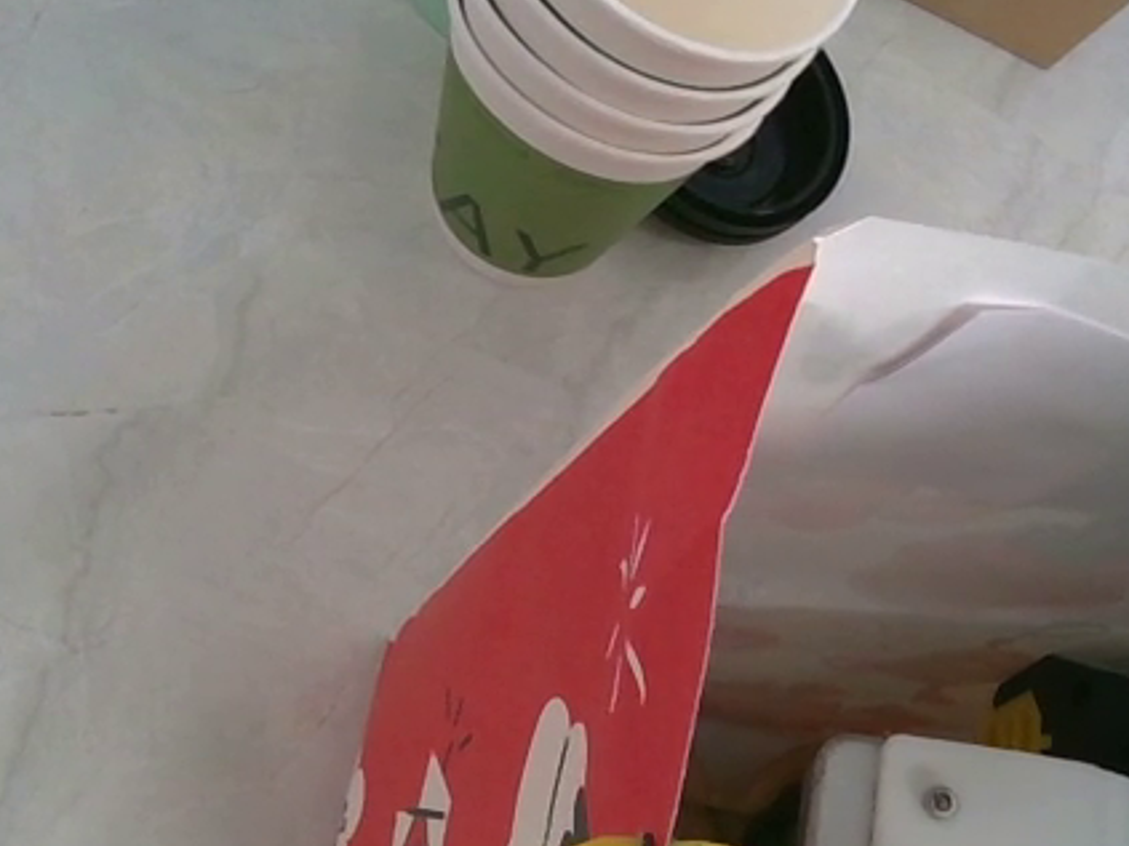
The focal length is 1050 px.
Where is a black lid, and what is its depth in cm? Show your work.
Pixel: (778, 180)
Opposite edges: (704, 240), (844, 105)
Span in pixels = √((844 - 704)² + (240 - 105)²) = 194 px
Real span ≈ 7.5 cm
Depth = focal length · real span / span in pixels = 1050 · 7.5 / 194 = 40.6 cm
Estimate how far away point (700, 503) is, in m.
0.106
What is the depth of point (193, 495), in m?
0.312
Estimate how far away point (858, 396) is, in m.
0.139
